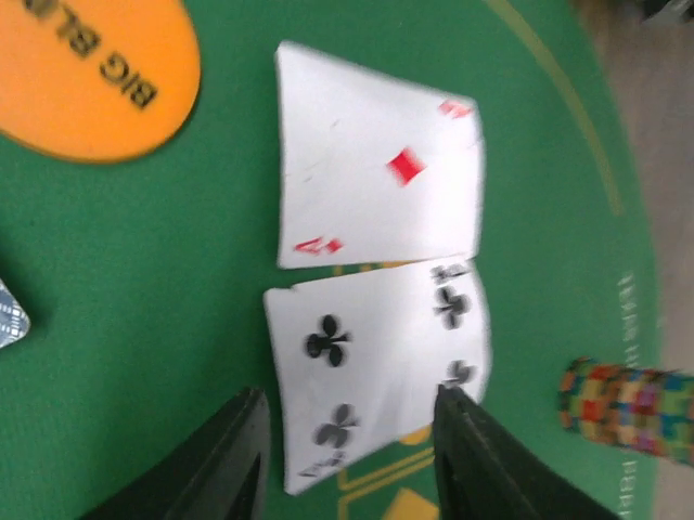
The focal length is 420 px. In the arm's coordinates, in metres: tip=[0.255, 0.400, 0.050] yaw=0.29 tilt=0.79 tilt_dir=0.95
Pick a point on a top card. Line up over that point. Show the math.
Top card: at (384, 151)
Where the gripper would land: (293, 386)
Gap right in the picture ~ 0.034 m
Gap up in the picture ~ 0.070 m
Picture right, in the arm's axes = (cos(yaw), sin(yaw)) = (cos(0.29), sin(0.29)) = (0.958, 0.286)
Picture up, in the arm's axes = (-sin(yaw), cos(yaw)) = (-0.286, 0.958)
Move = gap right * picture right + gap up * picture up = 0.034 * (0.958, 0.286) + 0.070 * (-0.286, 0.958) = (0.013, 0.077) m
Goal = tip + move = (0.255, 0.400) + (0.013, 0.077) = (0.268, 0.477) m
Distance to move = sqrt(0.013**2 + 0.077**2) = 0.078 m
Lined up before the move (within 0.02 m)? 0.078 >= 0.02, so no
